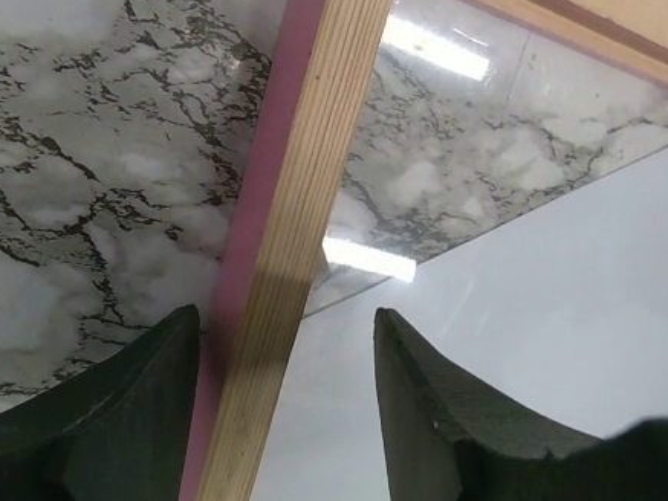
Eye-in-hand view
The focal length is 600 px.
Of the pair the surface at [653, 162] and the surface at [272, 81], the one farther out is the surface at [653, 162].
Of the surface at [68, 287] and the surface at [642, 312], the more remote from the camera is the surface at [642, 312].
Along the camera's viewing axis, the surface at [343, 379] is eighteen centimetres out.
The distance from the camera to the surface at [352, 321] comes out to eighteen centimetres.
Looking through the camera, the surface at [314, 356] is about seventeen centimetres away.
